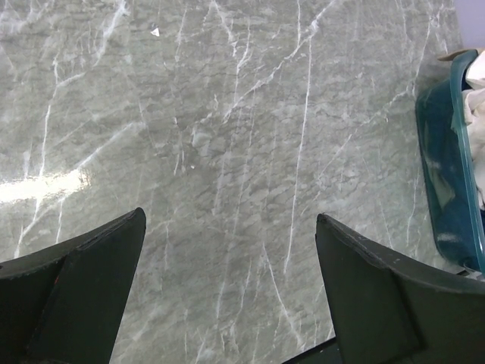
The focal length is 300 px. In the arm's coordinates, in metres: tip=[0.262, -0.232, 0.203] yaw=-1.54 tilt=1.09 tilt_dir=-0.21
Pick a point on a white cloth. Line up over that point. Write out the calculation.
White cloth: pixel (474, 98)
Where the gripper would land: (161, 224)
Offset right in the image ≈ 0.397 m
Offset up in the image ≈ 0.181 m
Image right, in the arm's axes = (cos(yaw), sin(yaw)) = (cos(-1.54), sin(-1.54)) = (0.031, -1.000)
Image up, in the arm's axes = (-sin(yaw), cos(yaw)) = (1.000, 0.031)
Move = offset right · image right + offset up · image up = 0.397 · (0.031, -1.000) + 0.181 · (1.000, 0.031) = (0.193, -0.391) m
Goal = tip + move = (0.262, -0.232) + (0.193, -0.391) = (0.455, -0.623) m
Distance to move = √(0.193² + (-0.391)²) = 0.436 m
Lined up to begin with (within 0.02 m)? 0.436 ≥ 0.02, so no
